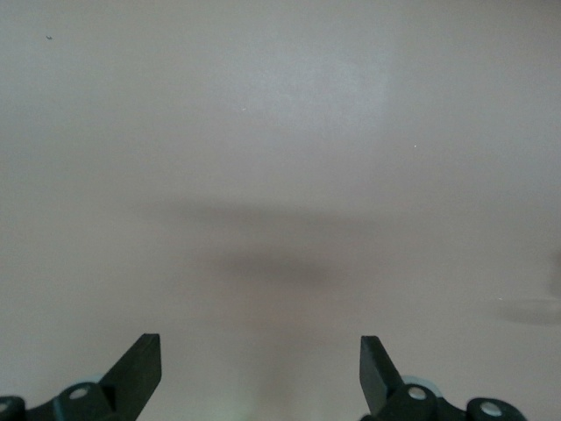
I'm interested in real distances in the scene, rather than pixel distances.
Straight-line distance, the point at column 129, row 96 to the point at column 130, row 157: 9.3 centimeters.
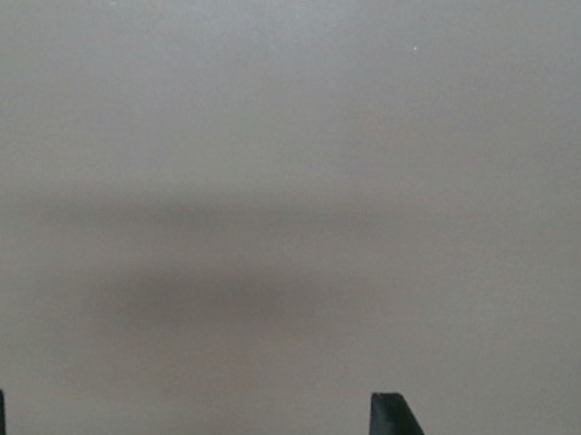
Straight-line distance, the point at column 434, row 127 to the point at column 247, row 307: 24.6 centimeters.
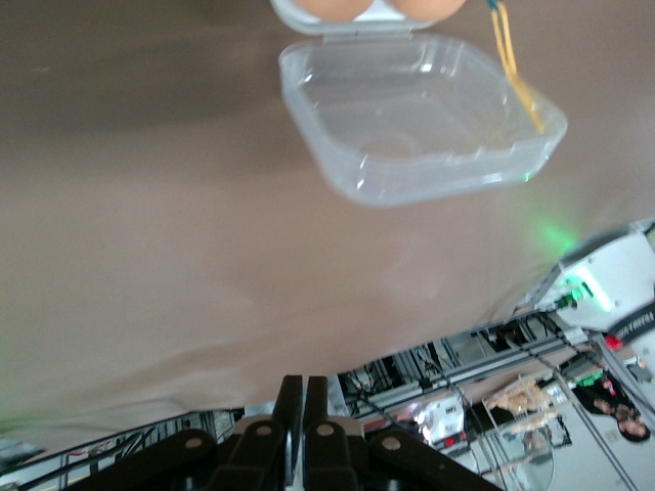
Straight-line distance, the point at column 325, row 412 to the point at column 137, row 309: 31.3 centimeters.
